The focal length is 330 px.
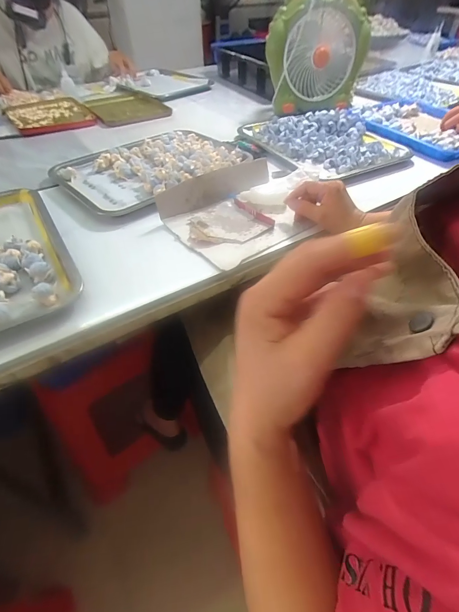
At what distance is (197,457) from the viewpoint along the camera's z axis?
1.130 metres

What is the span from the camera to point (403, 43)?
1.528 metres

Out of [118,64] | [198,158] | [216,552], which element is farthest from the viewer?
[118,64]

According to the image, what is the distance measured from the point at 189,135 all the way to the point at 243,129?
144mm

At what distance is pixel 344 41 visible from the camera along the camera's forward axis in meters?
0.860

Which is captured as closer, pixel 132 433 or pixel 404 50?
pixel 132 433

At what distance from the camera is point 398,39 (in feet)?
5.079

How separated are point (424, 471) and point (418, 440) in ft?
0.039

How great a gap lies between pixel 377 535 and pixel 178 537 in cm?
104.6

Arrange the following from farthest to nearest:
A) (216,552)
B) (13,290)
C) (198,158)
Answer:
(216,552), (198,158), (13,290)

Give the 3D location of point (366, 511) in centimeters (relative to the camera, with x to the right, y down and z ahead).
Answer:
(6.7, 10.1, 16.2)

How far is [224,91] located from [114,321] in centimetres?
111.3

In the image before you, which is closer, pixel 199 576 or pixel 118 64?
pixel 199 576

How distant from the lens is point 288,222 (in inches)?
21.26

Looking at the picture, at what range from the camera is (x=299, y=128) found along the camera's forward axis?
30.41 inches

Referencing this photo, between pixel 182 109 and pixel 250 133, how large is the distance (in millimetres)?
295

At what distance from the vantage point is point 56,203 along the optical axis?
0.559m

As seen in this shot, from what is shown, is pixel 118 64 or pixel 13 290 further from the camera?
pixel 118 64

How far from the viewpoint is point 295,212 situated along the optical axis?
0.524 meters

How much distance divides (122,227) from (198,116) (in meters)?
0.703

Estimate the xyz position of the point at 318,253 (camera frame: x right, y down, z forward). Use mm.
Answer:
(46, -27, 169)

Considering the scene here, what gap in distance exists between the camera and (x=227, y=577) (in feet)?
3.073

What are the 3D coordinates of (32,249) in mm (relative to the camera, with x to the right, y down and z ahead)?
(-271, -78, 452)
